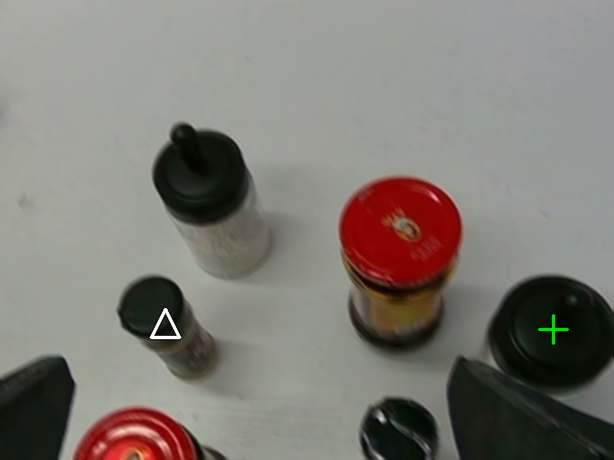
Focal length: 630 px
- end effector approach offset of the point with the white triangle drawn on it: 14.5cm
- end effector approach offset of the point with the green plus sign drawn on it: 11.3cm
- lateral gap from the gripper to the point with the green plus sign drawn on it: right 15.3cm
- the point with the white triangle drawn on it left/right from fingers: left 5.5cm
